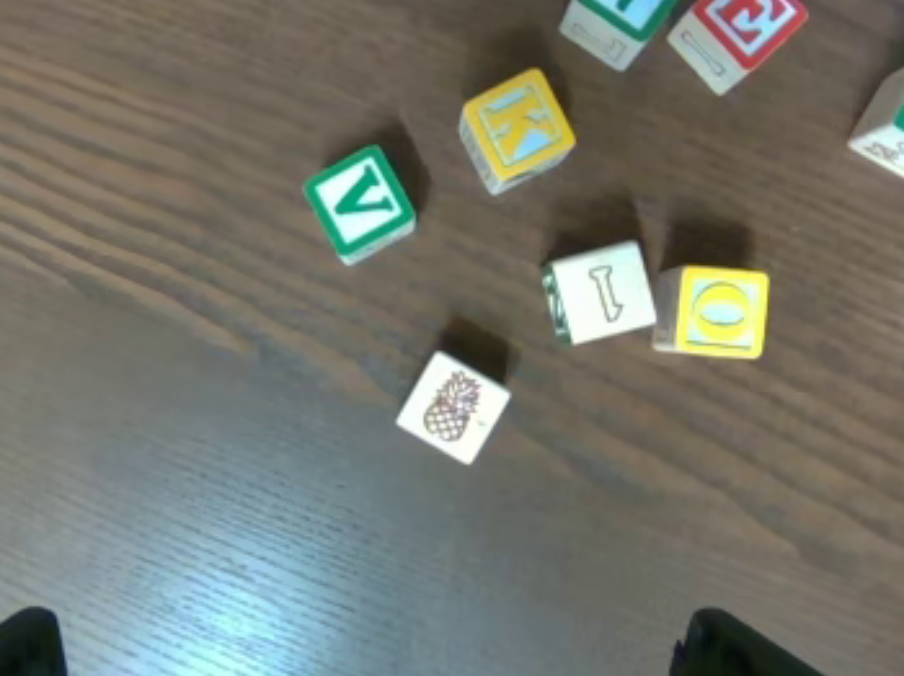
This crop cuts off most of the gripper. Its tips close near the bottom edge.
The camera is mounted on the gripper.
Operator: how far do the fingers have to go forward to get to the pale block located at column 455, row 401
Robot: Roughly 18.5 centimeters.
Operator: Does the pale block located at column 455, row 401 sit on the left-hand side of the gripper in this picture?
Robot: No.
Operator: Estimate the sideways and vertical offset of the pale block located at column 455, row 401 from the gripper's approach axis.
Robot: 3.3 centimeters to the right; 6.9 centimeters down.
